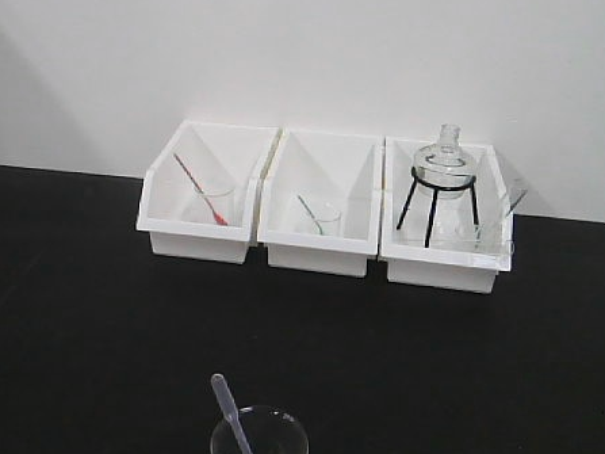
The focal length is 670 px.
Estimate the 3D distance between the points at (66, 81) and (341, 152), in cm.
45.3
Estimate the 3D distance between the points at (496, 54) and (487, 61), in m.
0.014
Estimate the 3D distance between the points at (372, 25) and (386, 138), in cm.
17.2
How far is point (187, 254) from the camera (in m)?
0.910
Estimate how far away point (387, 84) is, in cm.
97.9
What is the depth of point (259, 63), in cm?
100.8
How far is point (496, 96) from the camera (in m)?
0.964
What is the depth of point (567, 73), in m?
0.934
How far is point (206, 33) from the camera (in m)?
1.003
